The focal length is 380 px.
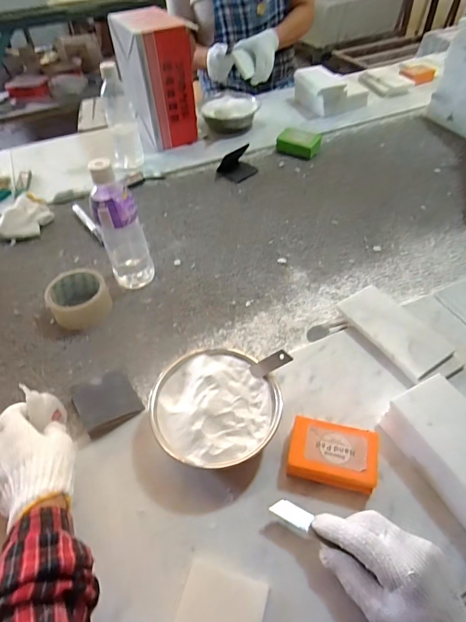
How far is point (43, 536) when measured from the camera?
0.293 m

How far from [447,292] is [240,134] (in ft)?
2.245

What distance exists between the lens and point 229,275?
658mm

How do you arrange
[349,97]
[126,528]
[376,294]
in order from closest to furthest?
[126,528], [376,294], [349,97]

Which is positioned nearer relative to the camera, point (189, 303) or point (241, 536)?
point (241, 536)

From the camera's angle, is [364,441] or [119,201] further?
[119,201]

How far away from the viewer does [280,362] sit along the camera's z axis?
0.441 meters

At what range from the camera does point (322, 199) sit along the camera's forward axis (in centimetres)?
79.9

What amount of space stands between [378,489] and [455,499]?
74mm

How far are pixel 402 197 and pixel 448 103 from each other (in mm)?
455

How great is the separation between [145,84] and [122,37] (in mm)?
120

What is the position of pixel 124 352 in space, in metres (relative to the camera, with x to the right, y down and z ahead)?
(-0.159, 0.060, 0.559)

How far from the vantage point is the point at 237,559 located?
0.369 m

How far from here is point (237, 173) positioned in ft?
2.892

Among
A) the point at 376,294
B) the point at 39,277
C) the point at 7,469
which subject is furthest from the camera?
the point at 39,277

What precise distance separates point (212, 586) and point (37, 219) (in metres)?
0.701

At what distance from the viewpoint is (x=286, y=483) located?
418mm

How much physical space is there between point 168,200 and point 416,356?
57.8 centimetres

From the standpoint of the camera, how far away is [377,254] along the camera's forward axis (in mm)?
685

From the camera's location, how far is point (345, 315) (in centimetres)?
56.0

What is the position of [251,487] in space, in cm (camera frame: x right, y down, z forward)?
(2.0, 19.5, 42.1)

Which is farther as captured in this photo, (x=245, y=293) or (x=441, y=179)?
(x=441, y=179)

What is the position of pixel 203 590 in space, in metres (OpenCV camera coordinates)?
(-0.027, 0.258, 0.353)
